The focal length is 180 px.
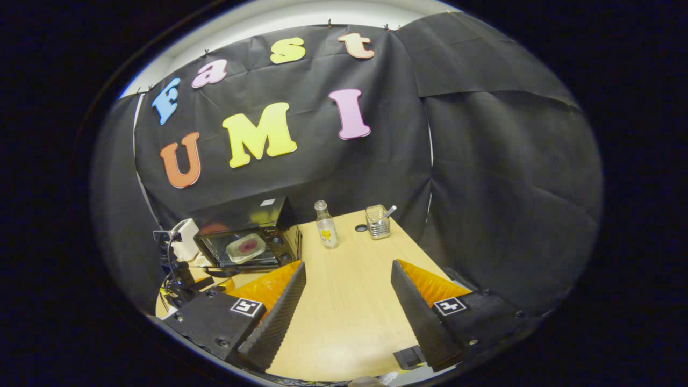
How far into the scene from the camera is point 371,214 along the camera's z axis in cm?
60.2

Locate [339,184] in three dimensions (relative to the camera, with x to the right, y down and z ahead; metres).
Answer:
(-0.027, -0.076, 0.858)

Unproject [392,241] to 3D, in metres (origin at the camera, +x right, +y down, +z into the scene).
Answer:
(0.164, 0.169, 0.562)

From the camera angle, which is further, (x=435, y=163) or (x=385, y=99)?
(x=435, y=163)

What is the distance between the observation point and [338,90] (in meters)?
0.697

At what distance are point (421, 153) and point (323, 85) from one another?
0.682 meters

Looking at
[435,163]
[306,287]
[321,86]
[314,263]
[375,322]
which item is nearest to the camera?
[375,322]

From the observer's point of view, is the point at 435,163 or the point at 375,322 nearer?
the point at 375,322

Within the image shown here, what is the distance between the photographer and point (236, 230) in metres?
0.418

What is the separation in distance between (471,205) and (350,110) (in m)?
0.807

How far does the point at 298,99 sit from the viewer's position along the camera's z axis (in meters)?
0.683

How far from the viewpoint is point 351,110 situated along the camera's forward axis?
73.8 cm

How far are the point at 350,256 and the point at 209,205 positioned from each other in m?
0.795

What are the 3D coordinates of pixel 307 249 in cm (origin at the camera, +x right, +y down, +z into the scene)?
(-13.6, 21.3, 59.5)

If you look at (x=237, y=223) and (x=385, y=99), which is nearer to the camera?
(x=237, y=223)

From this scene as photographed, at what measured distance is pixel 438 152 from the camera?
832 millimetres

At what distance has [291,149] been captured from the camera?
2.504 feet

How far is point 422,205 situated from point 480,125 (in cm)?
65.6

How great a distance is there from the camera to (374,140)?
816 mm

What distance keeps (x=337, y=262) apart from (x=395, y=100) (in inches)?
36.19

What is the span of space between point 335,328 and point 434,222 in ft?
3.120

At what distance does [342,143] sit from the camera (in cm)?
79.3

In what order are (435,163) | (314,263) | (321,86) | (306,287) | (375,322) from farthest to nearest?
(435,163)
(321,86)
(314,263)
(306,287)
(375,322)
